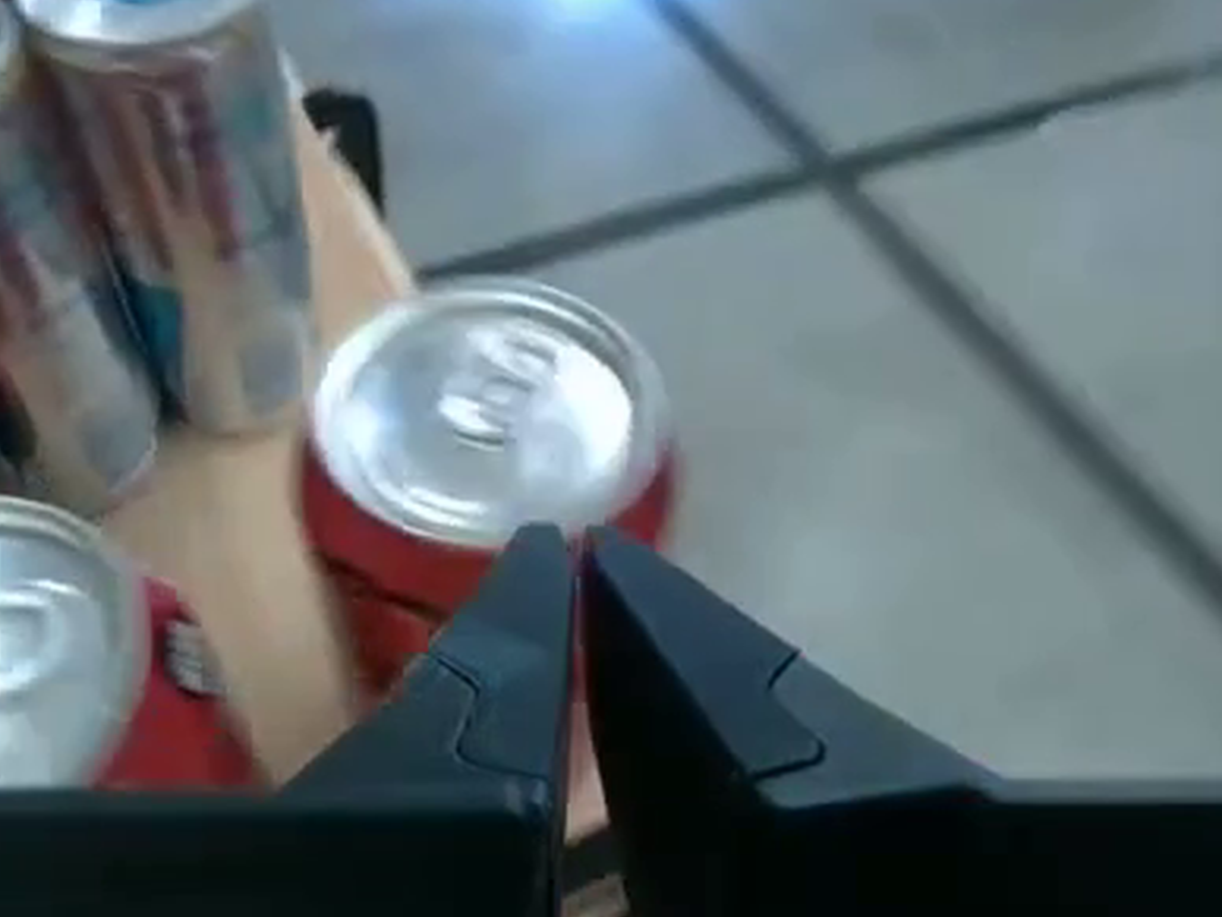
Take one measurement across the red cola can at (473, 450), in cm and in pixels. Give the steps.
Physical size ≈ 6.2 cm
Edges: (310, 536), (648, 359)
Size in the image = √((648 − 310)² + (536 − 359)²) = 382 px
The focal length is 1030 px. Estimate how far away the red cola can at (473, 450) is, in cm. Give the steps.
Distance from the camera = focal length × physical size / size in the image = 1030 × 6.2 / 382 = 16.7 cm
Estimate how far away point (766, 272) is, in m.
1.76
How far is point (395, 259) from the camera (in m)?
0.36
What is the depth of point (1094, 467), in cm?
152.4
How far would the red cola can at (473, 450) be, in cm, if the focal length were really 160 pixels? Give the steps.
Distance from the camera = focal length × physical size / size in the image = 160 × 6.2 / 382 = 2.6 cm
